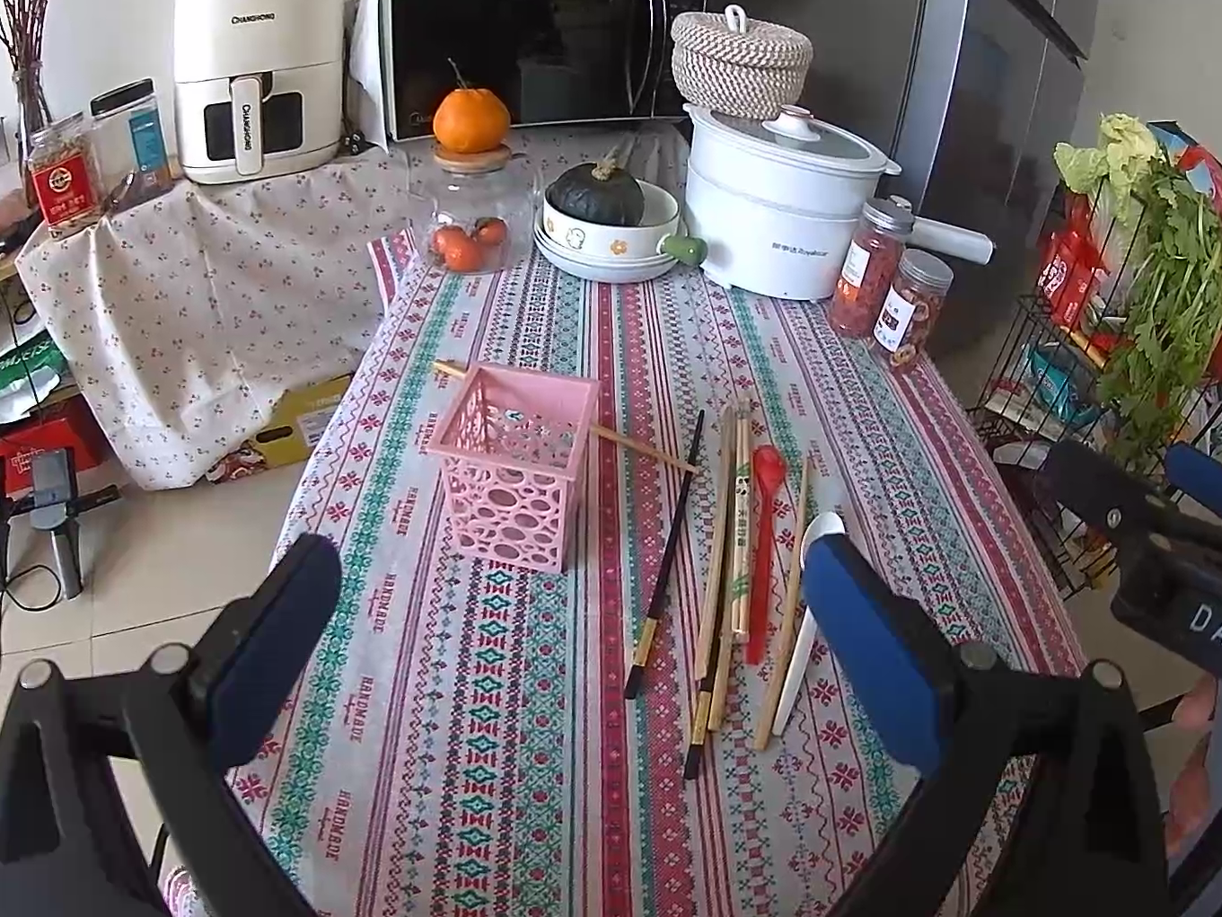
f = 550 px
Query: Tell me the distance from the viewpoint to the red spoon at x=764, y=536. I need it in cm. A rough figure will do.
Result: Approx. 35 centimetres.
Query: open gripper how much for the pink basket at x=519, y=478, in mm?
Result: Approx. 75 millimetres.
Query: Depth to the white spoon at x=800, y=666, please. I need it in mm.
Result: Approx. 269 millimetres.
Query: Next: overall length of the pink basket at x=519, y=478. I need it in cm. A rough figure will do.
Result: Approx. 12 centimetres.
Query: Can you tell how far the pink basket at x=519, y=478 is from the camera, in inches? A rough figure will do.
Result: Approx. 11 inches.
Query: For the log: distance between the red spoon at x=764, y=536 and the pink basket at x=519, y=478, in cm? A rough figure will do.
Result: Approx. 19 centimetres.
